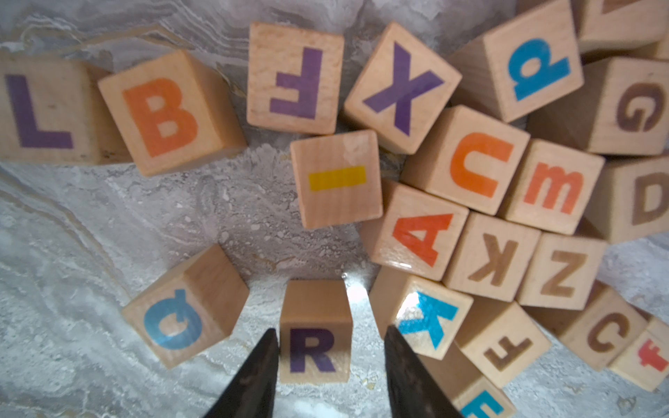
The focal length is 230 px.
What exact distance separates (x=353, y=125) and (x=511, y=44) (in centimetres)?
5.6

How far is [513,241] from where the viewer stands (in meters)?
0.090

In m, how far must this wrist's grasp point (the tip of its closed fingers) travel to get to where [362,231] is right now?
0.044

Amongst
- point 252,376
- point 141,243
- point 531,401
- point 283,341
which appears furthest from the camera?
point 531,401

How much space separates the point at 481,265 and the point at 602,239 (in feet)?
0.172

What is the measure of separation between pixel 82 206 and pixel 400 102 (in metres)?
0.143

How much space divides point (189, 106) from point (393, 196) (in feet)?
0.238

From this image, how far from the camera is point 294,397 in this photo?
13.6cm

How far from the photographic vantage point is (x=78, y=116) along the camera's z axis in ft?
0.237

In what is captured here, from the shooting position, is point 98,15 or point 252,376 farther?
point 98,15

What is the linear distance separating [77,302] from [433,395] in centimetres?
16.2

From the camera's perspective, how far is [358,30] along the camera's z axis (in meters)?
0.098

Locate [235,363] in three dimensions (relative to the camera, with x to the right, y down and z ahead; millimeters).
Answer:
(-53, 81, 129)

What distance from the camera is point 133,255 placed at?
4.45 inches

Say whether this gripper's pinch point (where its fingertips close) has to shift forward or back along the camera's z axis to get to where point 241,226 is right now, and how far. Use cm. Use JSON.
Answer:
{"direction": "forward", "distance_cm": 1.8}

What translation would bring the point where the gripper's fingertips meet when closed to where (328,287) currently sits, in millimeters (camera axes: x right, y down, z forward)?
(-2, -13, 17)

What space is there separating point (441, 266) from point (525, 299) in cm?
4.0

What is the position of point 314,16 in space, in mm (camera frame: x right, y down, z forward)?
(-7, -73, 97)

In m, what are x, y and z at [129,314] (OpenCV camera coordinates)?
(-0.076, 0.038, 0.087)

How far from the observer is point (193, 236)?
113mm

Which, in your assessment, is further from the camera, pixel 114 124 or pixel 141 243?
pixel 141 243

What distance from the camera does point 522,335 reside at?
99 millimetres

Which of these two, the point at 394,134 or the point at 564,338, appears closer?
the point at 394,134

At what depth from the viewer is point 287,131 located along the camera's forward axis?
80 millimetres

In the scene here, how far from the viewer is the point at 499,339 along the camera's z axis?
99 mm

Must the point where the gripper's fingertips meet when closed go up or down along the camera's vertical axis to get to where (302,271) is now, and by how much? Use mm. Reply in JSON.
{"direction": "up", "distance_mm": 19}

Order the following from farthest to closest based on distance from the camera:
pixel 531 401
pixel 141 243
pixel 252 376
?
pixel 531 401
pixel 141 243
pixel 252 376
